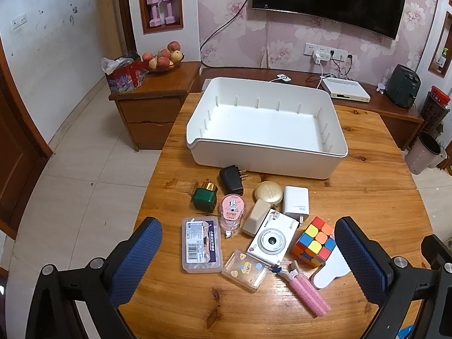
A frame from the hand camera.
How wide is the white charger near (296, 201), so I know how far to open the claw? Answer in mm. Format: JSON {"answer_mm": 47}
Give me the range from the camera to the pink tape dispenser near (232, 210). Answer in mm. Format: JSON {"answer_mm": 339}
What's farther from the viewpoint: the wooden table near (363, 190) or the white bin near (266, 126)? Format: JSON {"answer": "white bin"}
The green bottle near (204, 198) and the colour cube near (314, 241): which is further from the camera? Format: JSON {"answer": "green bottle"}
